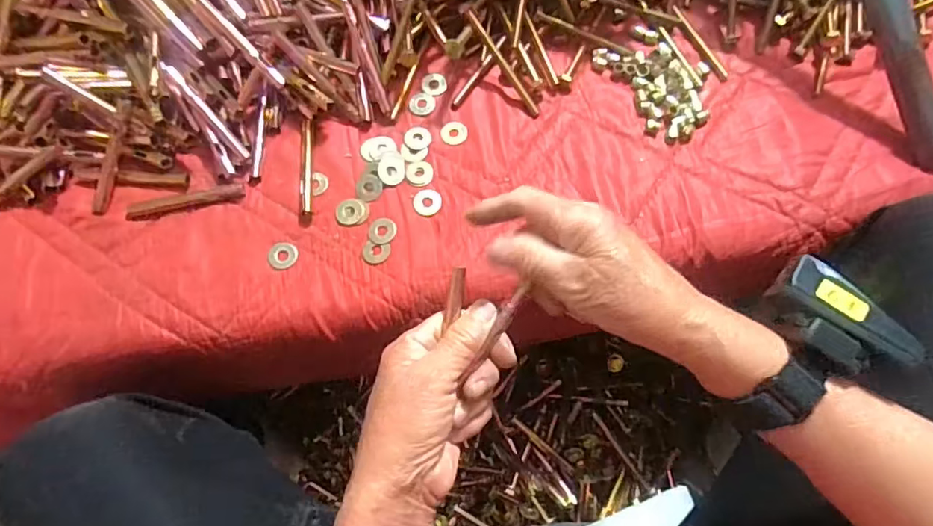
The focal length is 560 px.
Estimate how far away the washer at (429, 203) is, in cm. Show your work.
Opposite edges: (412, 203), (442, 203)
Physical size: about 2.3 cm
Apparent size = 442 - 412 = 30 px
Distance from the camera = focal length * physical size / apparent size = 560 * 2.3 / 30 = 42.9 cm
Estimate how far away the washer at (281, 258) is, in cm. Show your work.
Opposite edges: (267, 256), (298, 256)
Physical size: about 2.4 cm
Apparent size = 298 - 267 = 31 px
Distance from the camera = focal length * physical size / apparent size = 560 * 2.4 / 31 = 43.4 cm
